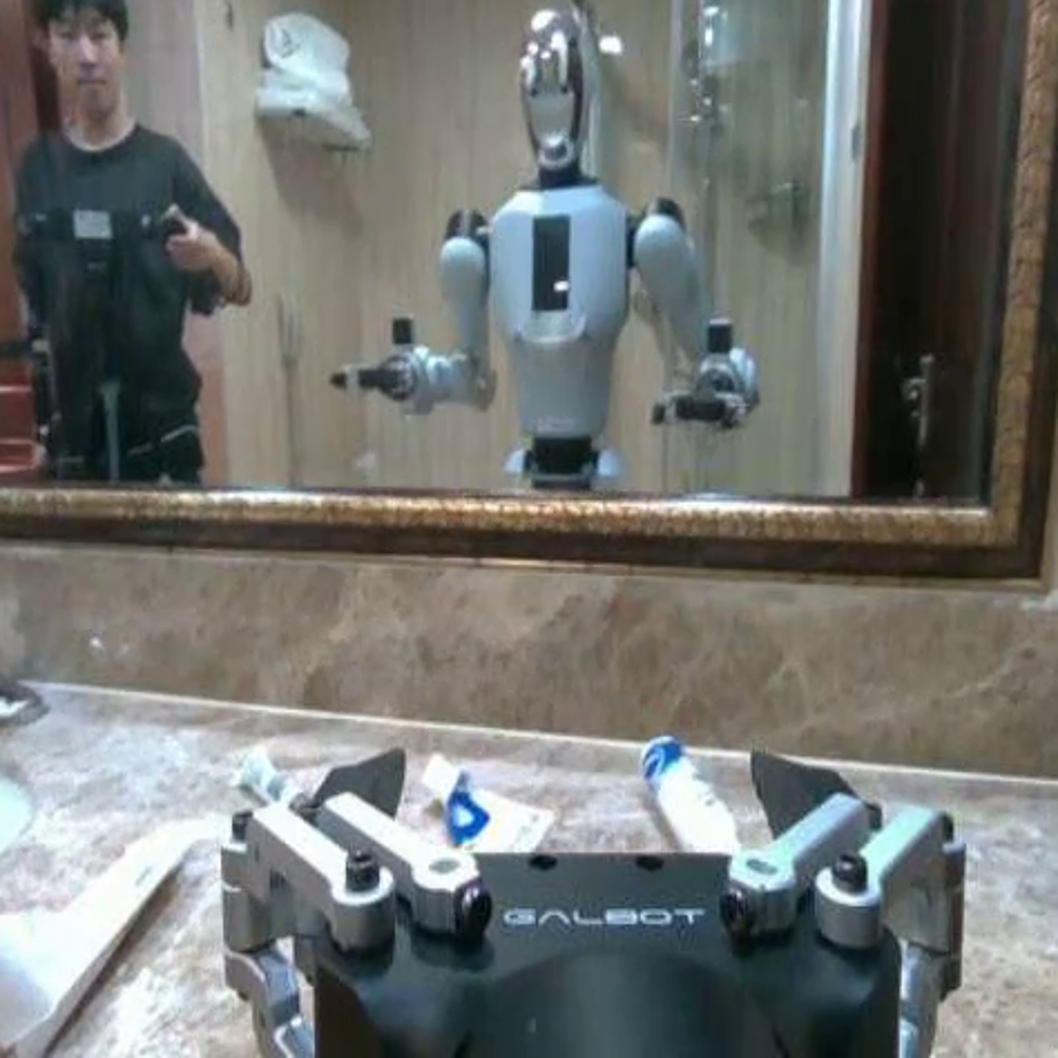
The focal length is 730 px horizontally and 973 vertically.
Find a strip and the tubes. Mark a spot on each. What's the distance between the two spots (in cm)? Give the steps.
Strip: pixel (65, 945), depth ≈ 42.8 cm
Tubes: pixel (681, 797), depth ≈ 54.1 cm
Difference across the image ≈ 38.8 cm
Depth difference = 54.1 − 42.8 = 11.3 cm
Total distance = √(difference across the image² + depth difference²) = √(38.8² + 11.3²) = 40.4 cm
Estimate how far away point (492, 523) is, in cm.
68.2
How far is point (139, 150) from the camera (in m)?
1.734
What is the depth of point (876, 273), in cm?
152.0
